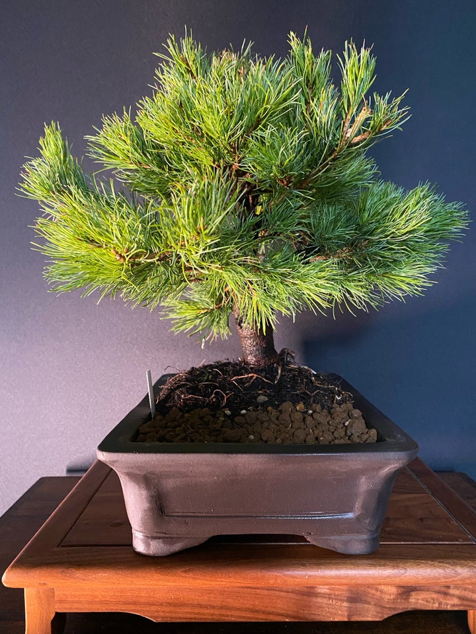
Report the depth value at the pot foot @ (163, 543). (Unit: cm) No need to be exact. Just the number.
60

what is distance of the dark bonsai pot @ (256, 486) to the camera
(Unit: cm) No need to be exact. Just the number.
58

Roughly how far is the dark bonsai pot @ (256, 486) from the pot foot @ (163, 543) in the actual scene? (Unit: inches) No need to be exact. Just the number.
5

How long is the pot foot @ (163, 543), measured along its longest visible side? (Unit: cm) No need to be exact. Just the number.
8

